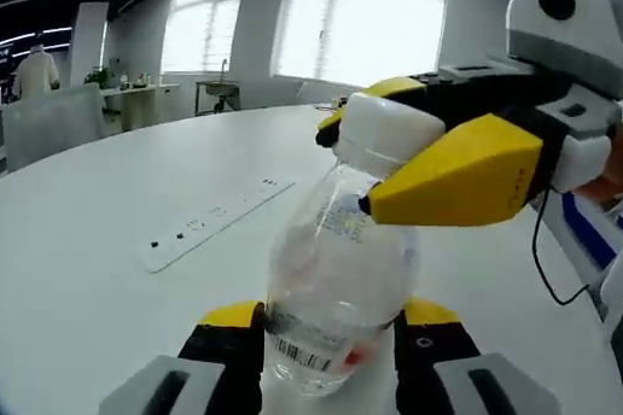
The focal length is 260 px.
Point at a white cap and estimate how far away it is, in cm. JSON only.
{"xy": [383, 133], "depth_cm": 6.2}
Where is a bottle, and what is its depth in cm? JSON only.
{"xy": [342, 269], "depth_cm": 7.7}
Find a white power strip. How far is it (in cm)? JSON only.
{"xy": [159, 251], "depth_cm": 22.6}
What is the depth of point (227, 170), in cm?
44.9
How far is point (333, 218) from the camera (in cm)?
7.7
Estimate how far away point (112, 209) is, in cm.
26.3
